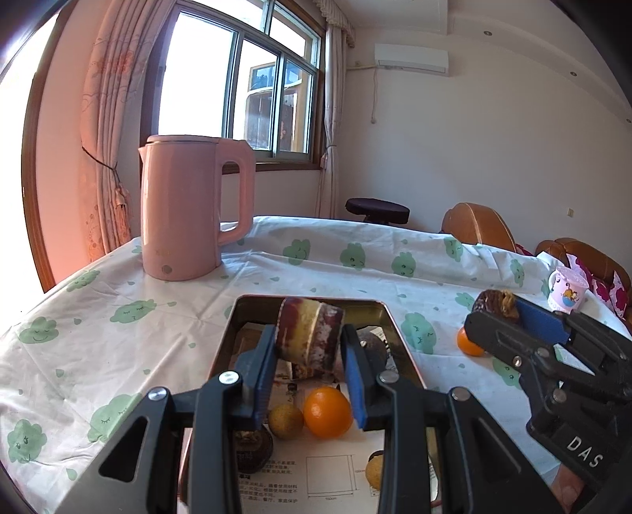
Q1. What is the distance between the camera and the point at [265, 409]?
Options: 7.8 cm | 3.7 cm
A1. 7.8 cm

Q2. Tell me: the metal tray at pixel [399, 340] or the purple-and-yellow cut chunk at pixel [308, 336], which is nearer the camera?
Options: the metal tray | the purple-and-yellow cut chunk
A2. the purple-and-yellow cut chunk

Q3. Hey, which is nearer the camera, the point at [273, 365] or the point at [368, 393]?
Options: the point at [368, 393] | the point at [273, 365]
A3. the point at [368, 393]

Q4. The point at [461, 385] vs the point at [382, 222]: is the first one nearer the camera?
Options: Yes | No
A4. Yes

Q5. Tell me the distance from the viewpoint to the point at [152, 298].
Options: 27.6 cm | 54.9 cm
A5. 27.6 cm

